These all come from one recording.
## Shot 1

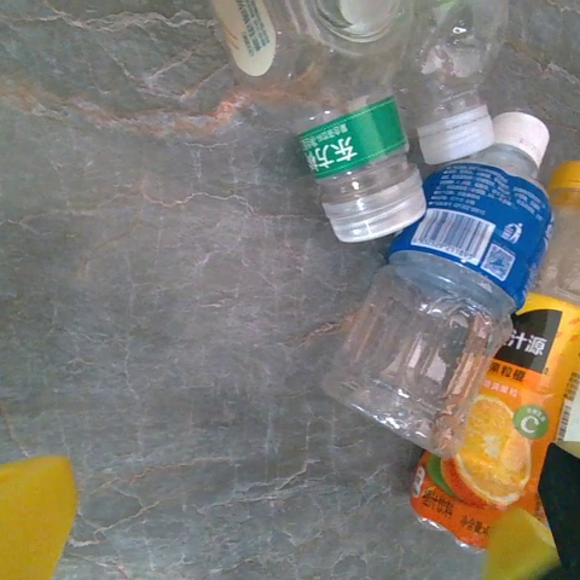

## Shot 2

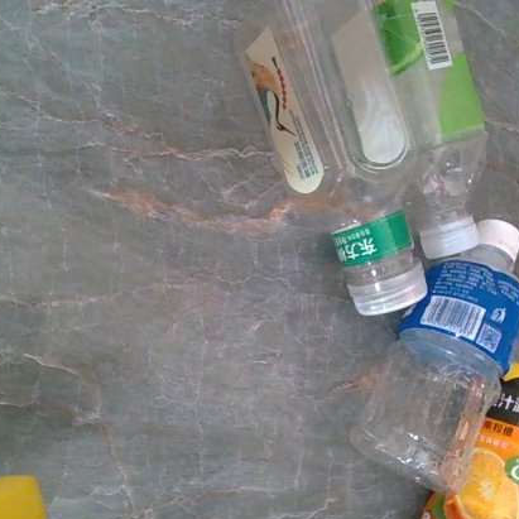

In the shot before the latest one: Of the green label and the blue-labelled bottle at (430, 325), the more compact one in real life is the green label.
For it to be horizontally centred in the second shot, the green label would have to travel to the left.
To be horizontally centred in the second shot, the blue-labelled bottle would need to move left.
